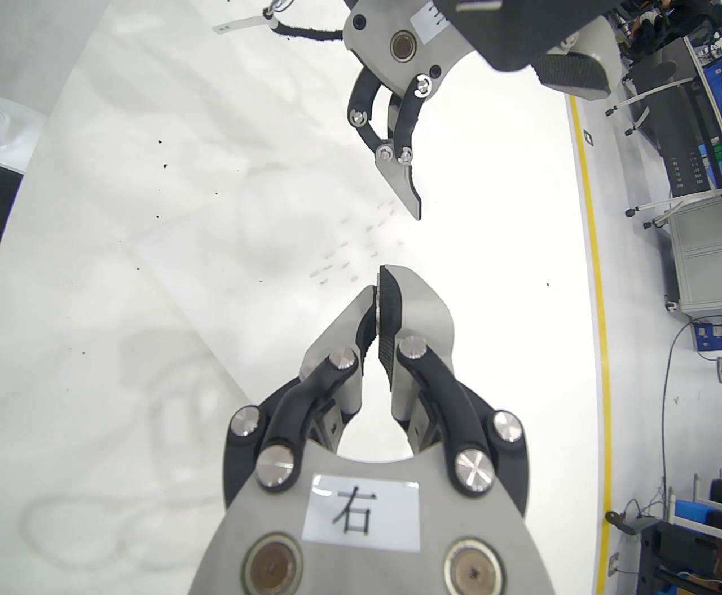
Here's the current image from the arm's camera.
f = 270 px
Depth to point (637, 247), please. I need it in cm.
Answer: Approximately 214.2 centimetres.
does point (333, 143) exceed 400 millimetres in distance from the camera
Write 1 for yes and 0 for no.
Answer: 0
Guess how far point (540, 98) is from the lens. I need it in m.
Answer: About 0.413 metres.
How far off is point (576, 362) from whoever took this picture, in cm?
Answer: Roughly 31.7 centimetres from the viewpoint.
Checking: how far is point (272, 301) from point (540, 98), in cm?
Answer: approx 51.4 centimetres
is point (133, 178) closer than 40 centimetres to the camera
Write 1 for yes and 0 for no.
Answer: 1
